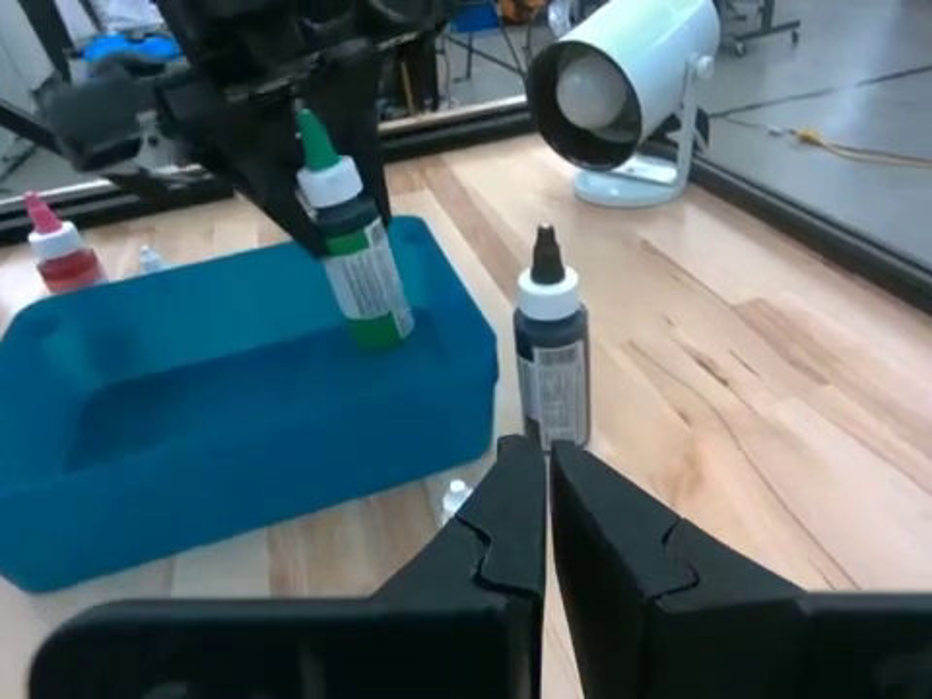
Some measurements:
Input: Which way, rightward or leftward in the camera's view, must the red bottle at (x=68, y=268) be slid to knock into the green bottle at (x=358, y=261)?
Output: rightward
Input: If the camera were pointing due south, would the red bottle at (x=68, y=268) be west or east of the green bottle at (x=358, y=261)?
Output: east
